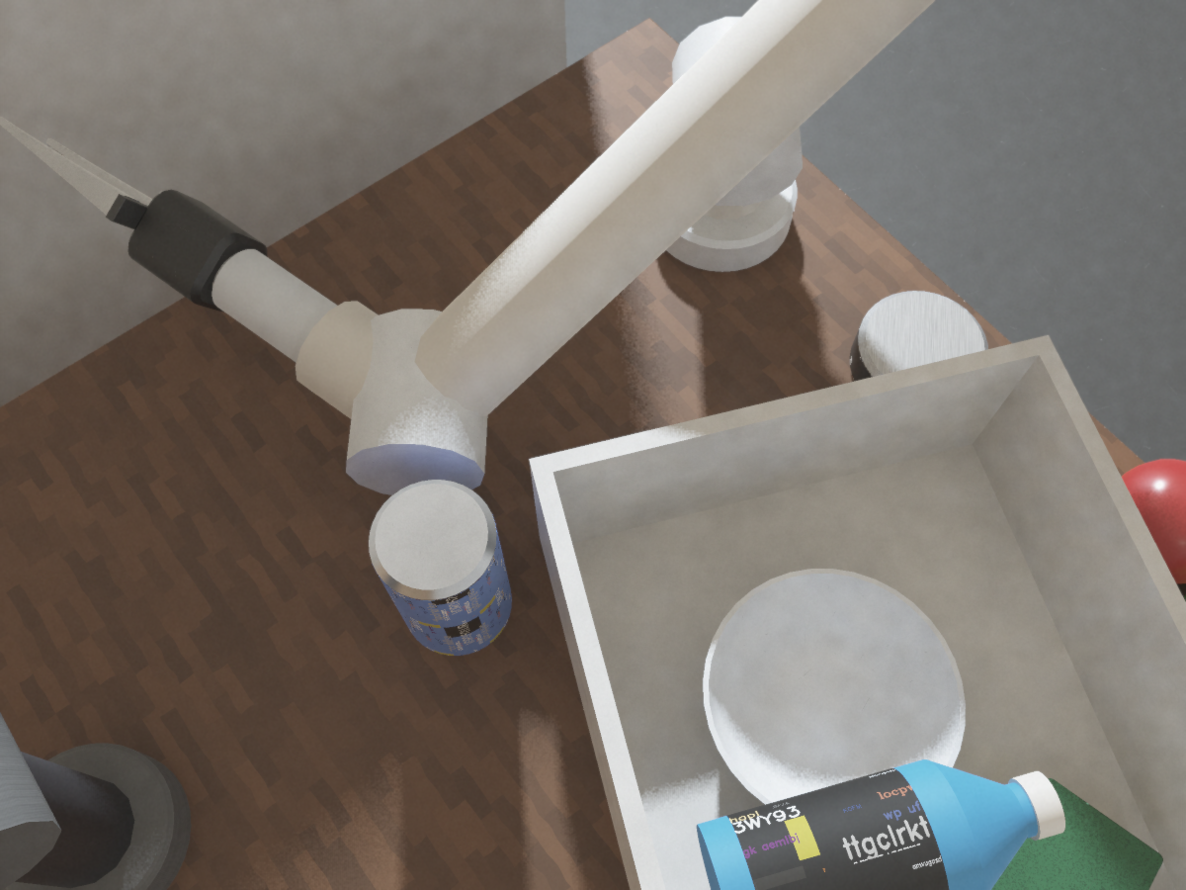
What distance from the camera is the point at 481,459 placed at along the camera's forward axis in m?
0.61

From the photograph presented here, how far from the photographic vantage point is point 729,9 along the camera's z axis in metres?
1.94

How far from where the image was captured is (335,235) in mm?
780

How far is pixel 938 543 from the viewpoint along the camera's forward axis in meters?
0.68

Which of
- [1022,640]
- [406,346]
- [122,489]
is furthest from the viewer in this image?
[122,489]

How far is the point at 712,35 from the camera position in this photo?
67.4 cm

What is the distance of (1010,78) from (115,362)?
1.65 m

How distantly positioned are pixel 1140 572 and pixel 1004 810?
0.14 metres

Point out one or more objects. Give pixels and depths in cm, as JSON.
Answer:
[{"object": "bowl", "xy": [829, 684], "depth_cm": 63.4}]

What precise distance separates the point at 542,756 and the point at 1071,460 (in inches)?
13.45

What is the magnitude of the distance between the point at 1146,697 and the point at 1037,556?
108 mm

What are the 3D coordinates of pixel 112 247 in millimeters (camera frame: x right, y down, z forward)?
(-383, -157, 858)

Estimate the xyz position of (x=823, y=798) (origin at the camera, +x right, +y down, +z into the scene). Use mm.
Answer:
(111, 170, 517)

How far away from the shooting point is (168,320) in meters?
0.75

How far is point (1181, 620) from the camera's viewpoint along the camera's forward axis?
1.754 feet

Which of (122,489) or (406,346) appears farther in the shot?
(122,489)

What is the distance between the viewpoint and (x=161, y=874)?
57.4 cm

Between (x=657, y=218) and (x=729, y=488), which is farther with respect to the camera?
(x=729, y=488)
